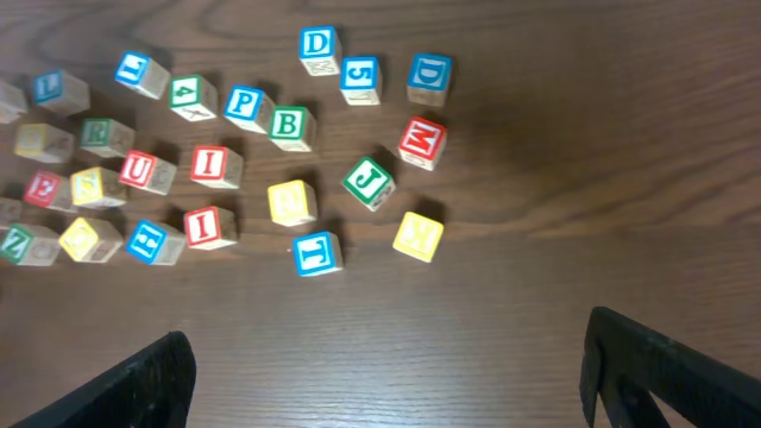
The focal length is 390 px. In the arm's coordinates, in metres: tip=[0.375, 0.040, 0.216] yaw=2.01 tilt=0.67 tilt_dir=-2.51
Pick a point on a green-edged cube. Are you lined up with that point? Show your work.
Green-edged cube: pixel (294, 124)
Where the gripper would land if lowered vertically: (419, 316)
Error right in the image ≈ -0.100 m
Error up in the image ≈ 0.156 m
Image right, in the arm's axes = (cos(yaw), sin(yaw)) = (cos(2.01), sin(2.01)) = (-0.425, 0.905)
Image up, in the arm's axes = (-sin(yaw), cos(yaw)) = (-0.905, -0.425)
Move = error right × image right + error up × image up = -0.100 × (-0.425, 0.905) + 0.156 × (-0.905, -0.425) = (-0.099, -0.157) m
Goal = tip + move = (0.375, 0.040) + (-0.099, -0.157) = (0.276, -0.117) m
Length of the move = √((-0.099)² + (-0.157)²) = 0.186 m
Lined up (within 0.02 m)? 0.186 ≥ 0.02, so no
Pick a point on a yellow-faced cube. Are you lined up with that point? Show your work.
Yellow-faced cube: pixel (291, 195)
Where the gripper would land if lowered vertically: (419, 316)
Error right in the image ≈ -0.100 m
Error up in the image ≈ 0.096 m
Image right, in the arm's axes = (cos(yaw), sin(yaw)) = (cos(2.01), sin(2.01)) = (-0.425, 0.905)
Image up, in the arm's axes = (-sin(yaw), cos(yaw)) = (-0.905, -0.425)
Move = error right × image right + error up × image up = -0.100 × (-0.425, 0.905) + 0.096 × (-0.905, -0.425) = (-0.044, -0.131) m
Goal = tip + move = (0.375, 0.040) + (-0.044, -0.131) = (0.331, -0.091) m
Length of the move = √((-0.044)² + (-0.131)²) = 0.138 m
Lined up (within 0.02 m)? 0.138 ≥ 0.02, so no
